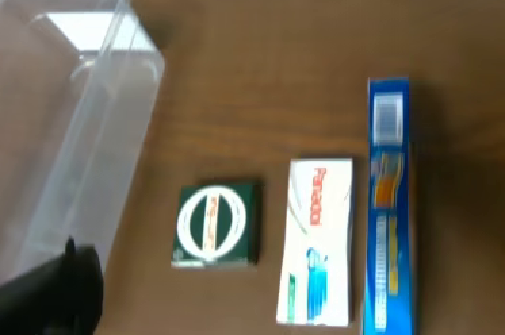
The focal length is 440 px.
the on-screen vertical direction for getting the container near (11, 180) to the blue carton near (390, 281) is down
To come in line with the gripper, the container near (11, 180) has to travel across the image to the right.
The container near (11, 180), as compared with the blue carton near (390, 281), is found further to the left in the image.
